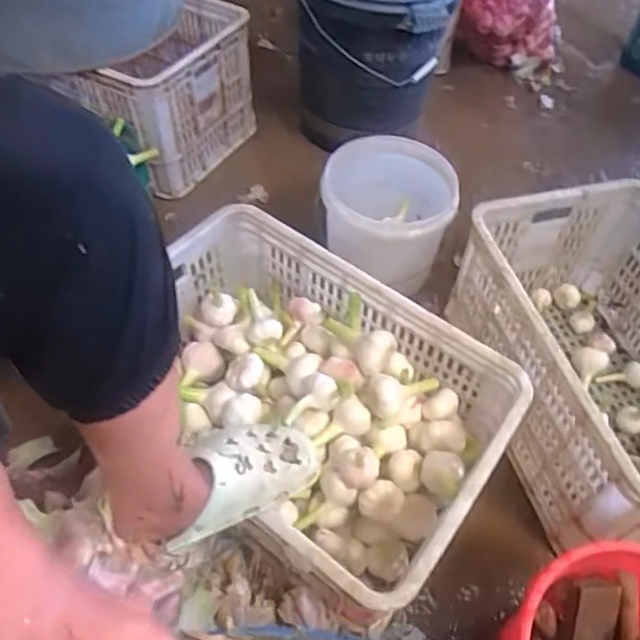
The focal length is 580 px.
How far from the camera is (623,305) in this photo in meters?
1.103

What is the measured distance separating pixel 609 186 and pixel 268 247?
23.25 inches

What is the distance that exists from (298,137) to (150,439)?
1137 millimetres

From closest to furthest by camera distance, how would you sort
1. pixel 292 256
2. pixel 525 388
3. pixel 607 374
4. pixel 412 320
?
1. pixel 525 388
2. pixel 412 320
3. pixel 292 256
4. pixel 607 374

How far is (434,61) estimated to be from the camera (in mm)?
1300

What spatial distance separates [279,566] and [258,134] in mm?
1089

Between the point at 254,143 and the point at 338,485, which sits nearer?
the point at 338,485

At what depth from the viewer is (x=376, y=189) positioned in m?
1.185

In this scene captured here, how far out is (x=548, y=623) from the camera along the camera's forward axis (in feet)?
2.283

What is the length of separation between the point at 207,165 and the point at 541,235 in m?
0.802

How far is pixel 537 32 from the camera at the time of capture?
1.652 m

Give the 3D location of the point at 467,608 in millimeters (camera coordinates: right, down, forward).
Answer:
(220, 428, 848)

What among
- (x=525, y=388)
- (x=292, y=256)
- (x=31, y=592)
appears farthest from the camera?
(x=292, y=256)

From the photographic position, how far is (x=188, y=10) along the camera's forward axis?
1399mm

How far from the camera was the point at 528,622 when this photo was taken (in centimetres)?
61.8

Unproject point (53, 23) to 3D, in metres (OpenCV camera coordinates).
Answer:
(-0.454, -0.510, 1.036)

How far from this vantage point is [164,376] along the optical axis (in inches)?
19.41

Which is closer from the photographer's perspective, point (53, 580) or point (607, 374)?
point (53, 580)

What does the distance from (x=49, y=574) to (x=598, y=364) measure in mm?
981

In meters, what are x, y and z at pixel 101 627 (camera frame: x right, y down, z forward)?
(-0.111, 0.157, 0.306)

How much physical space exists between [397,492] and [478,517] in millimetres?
253

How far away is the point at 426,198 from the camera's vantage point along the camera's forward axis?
116.0 cm

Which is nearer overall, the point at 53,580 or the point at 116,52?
the point at 53,580
